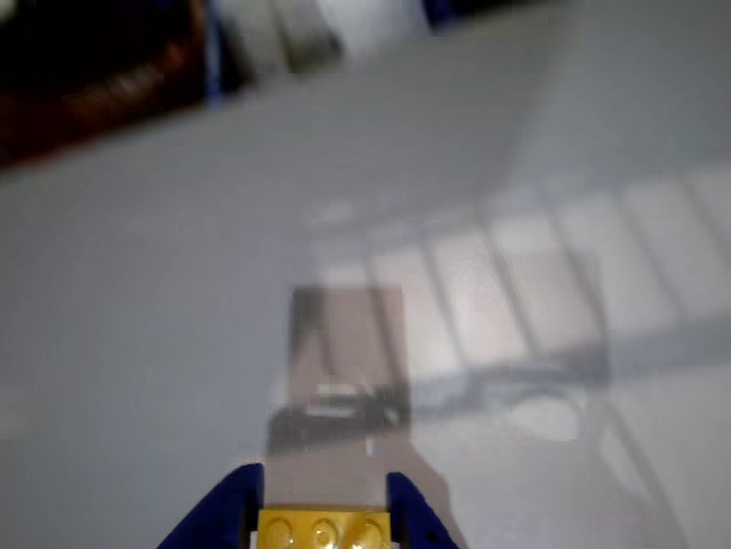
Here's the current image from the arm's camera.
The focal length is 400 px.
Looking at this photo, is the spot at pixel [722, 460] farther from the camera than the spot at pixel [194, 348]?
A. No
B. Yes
A
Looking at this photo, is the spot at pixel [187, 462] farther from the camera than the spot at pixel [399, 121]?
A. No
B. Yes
A
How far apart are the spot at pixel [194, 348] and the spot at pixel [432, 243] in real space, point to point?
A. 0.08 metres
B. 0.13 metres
B
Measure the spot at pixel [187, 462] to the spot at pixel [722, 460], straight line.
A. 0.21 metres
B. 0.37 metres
A
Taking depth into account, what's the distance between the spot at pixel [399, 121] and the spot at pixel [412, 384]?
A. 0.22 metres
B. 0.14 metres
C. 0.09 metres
B
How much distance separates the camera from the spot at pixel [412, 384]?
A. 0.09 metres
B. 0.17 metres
B
